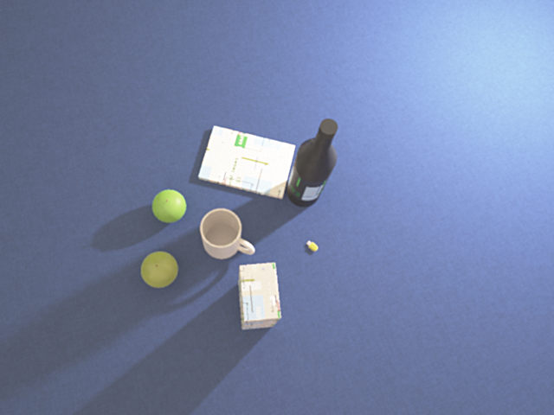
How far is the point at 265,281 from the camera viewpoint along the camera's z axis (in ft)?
2.664

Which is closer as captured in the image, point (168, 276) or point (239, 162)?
point (168, 276)

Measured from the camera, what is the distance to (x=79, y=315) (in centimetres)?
93.3

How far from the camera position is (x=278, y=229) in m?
1.026

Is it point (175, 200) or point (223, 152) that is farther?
point (223, 152)

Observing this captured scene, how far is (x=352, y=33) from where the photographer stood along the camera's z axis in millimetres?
1215

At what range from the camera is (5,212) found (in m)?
0.986

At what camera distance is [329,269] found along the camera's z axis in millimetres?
1008

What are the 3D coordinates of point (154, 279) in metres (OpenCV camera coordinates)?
(-0.237, 0.140, 0.911)

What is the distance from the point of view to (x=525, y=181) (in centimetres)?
111.9

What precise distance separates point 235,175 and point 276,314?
0.365 meters

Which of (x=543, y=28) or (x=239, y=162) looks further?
(x=543, y=28)

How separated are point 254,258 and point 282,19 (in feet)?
2.062

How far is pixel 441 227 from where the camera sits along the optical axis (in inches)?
41.80

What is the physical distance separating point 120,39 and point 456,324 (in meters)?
1.014

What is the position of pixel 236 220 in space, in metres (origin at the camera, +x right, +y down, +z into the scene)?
(-0.080, 0.025, 0.935)

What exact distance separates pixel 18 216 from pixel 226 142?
46.4 centimetres
